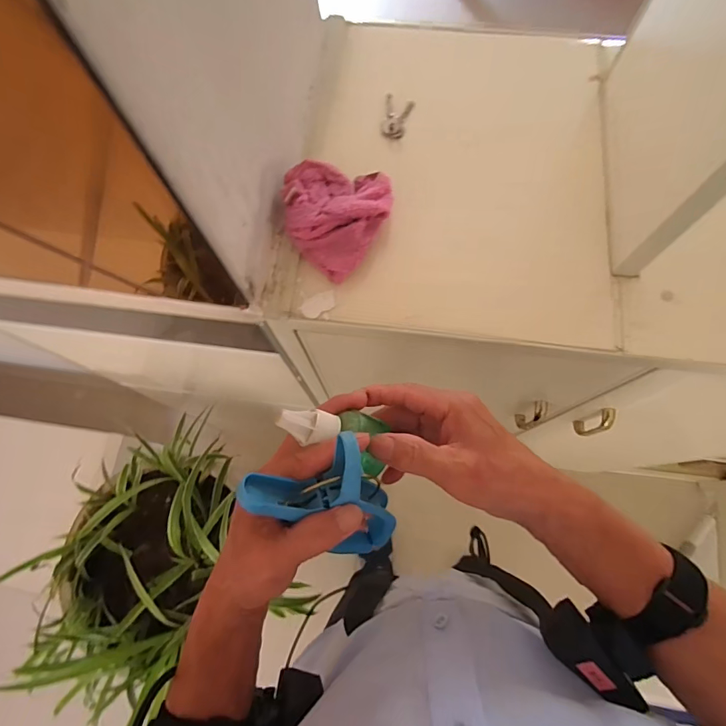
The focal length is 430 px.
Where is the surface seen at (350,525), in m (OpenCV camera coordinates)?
(-0.008, 0.102, 0.269)

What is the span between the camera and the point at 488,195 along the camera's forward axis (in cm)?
48.5

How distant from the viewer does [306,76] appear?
0.481 meters

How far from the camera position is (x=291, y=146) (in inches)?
17.42

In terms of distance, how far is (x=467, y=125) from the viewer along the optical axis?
1.609 feet

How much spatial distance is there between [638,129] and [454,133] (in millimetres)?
187

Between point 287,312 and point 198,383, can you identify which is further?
point 198,383

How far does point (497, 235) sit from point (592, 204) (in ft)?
0.322

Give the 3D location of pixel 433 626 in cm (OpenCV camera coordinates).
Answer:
(4.9, 18.5, 30.1)

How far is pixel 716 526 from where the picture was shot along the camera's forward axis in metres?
1.182

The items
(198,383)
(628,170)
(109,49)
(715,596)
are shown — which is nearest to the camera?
(109,49)

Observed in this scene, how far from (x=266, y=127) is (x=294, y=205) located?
11.3 centimetres

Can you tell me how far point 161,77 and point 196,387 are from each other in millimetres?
1240

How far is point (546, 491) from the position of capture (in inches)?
11.04

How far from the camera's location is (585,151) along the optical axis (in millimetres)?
454

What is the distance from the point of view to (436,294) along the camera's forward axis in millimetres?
525

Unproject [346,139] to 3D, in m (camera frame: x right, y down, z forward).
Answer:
(-0.019, -0.246, 0.472)

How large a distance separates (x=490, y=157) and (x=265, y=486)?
425 millimetres

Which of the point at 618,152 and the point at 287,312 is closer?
the point at 287,312

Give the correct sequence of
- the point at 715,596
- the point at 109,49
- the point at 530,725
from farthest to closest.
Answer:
the point at 715,596 → the point at 530,725 → the point at 109,49

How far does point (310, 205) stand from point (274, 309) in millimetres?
100

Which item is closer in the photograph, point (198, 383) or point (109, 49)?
point (109, 49)

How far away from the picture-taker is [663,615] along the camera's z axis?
0.263 m
